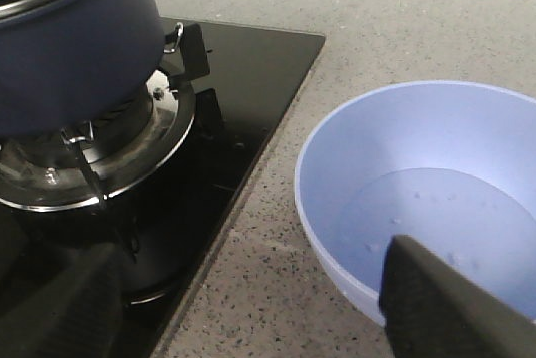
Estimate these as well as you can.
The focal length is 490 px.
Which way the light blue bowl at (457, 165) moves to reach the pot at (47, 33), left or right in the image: left.
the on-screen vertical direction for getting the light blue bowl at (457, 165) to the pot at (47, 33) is up
